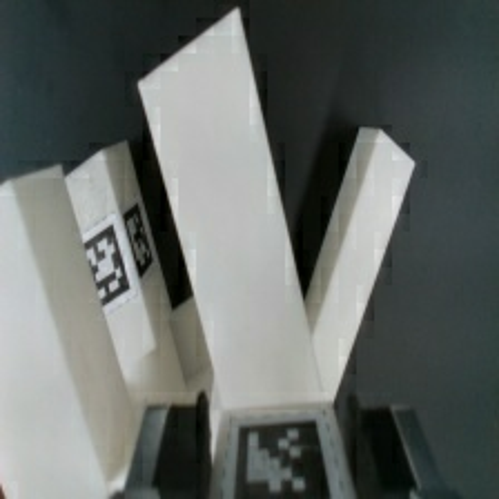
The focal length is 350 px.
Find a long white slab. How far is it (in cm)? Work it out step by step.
Location: (377, 174)
Opposite edges: (321, 252), (378, 271)
Size in pixels = sqrt((378 - 321)^2 + (271 - 252)^2) = 60 px
Real size: about 3.1 cm
Depth = focal length * real size / size in pixels = 350 * 3.1 / 60 = 18.1 cm
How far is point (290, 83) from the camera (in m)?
0.20
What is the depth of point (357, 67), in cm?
19.6
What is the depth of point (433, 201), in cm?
20.6
